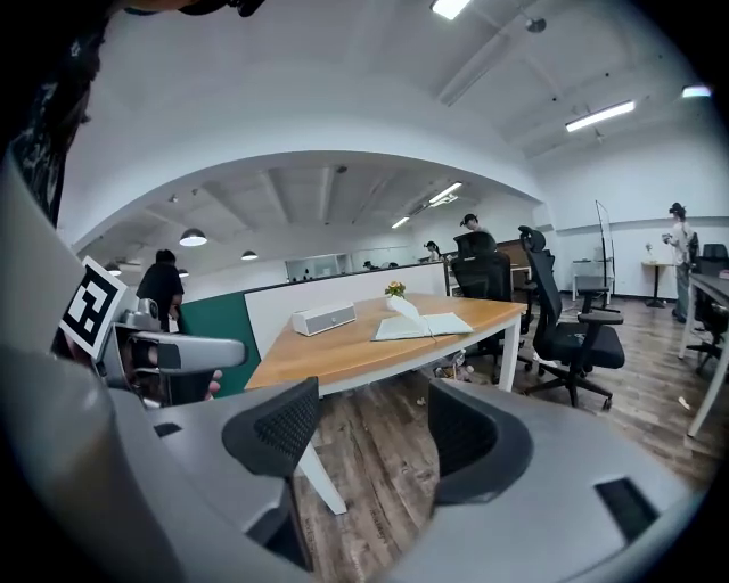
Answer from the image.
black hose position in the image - Not in the image.
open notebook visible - Yes.
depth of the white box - 679 millimeters.
